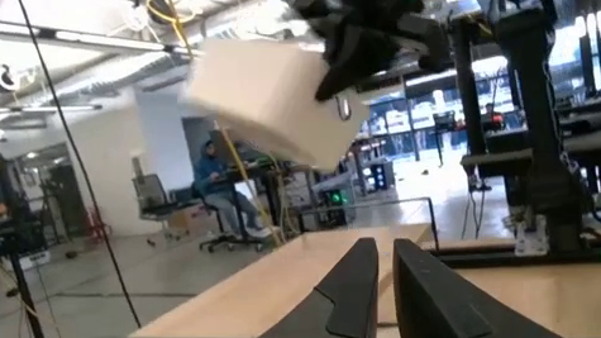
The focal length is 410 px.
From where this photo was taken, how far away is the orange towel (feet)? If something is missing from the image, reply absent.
absent
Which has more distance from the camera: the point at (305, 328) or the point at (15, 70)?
the point at (15, 70)
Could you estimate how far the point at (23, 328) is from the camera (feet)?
about 9.9ft
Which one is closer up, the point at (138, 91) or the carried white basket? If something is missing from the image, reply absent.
the carried white basket
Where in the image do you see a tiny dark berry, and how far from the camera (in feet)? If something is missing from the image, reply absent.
absent
